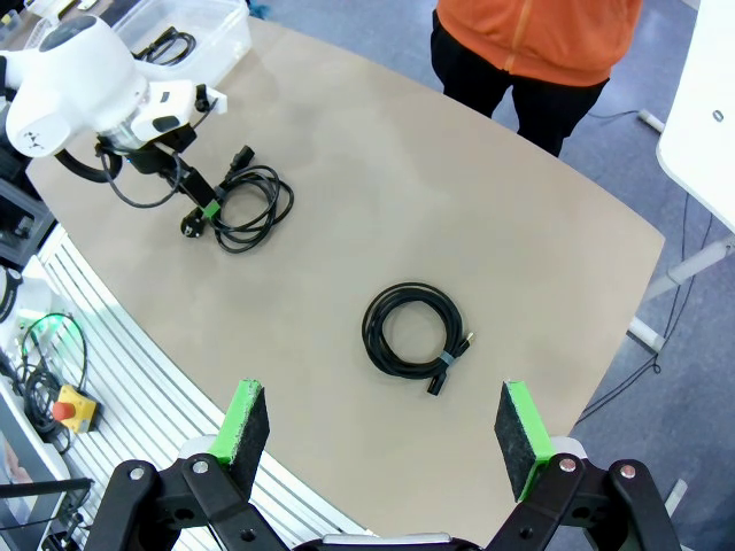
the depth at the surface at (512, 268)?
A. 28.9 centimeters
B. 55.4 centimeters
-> B
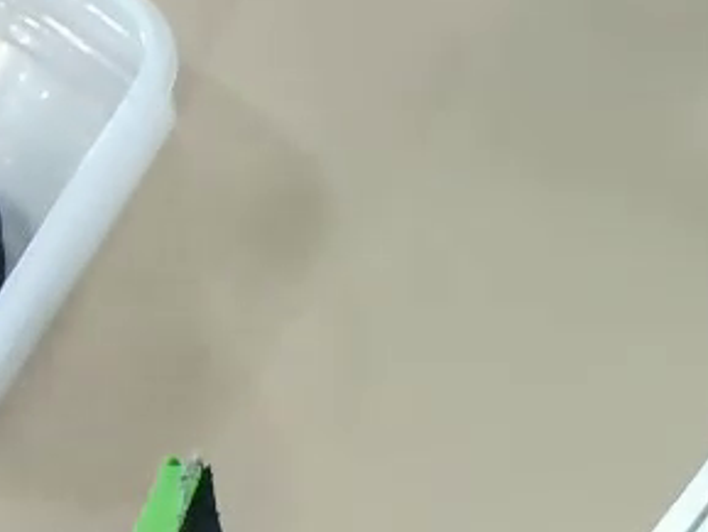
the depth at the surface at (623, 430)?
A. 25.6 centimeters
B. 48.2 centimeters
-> B
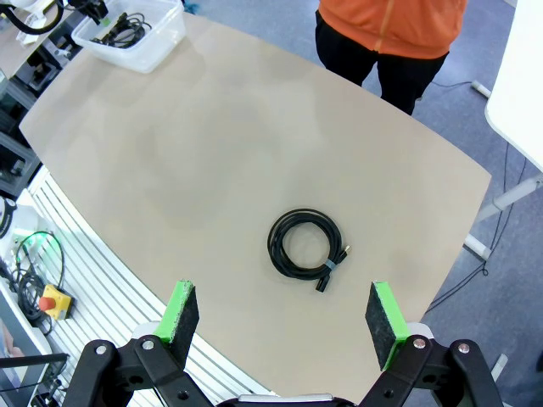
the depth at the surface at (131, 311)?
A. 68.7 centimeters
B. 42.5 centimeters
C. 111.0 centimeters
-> A
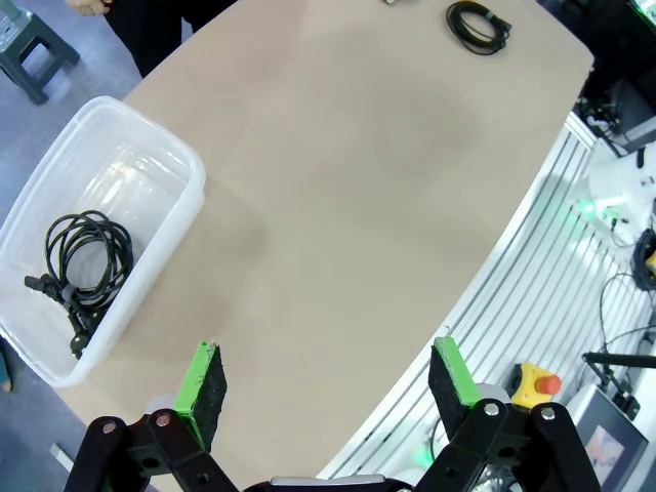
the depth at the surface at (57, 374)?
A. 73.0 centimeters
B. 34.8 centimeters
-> B
